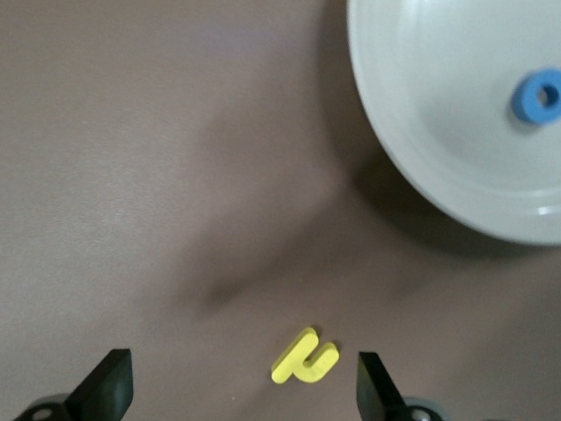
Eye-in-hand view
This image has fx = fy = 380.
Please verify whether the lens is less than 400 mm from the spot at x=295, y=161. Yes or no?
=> Yes.
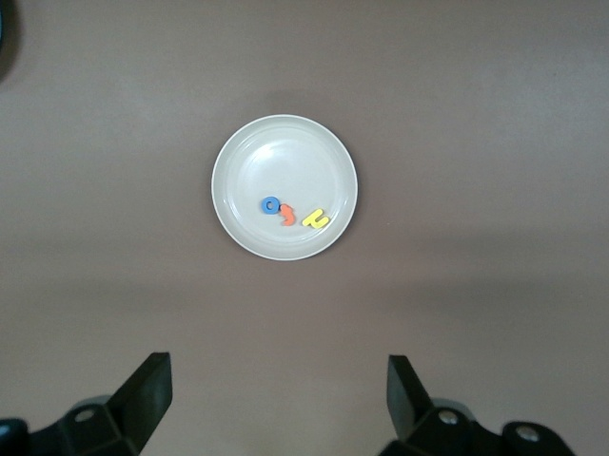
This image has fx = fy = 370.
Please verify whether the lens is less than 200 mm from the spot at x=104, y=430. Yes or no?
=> Yes.
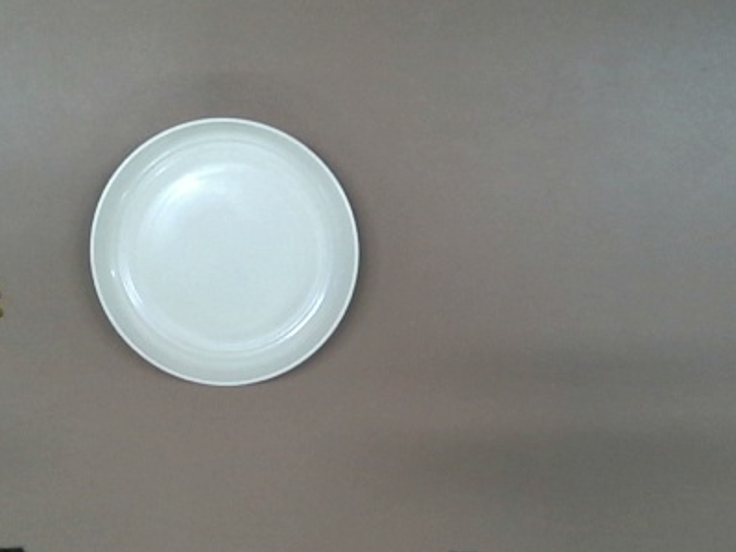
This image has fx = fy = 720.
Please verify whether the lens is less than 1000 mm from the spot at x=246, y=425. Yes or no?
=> Yes.
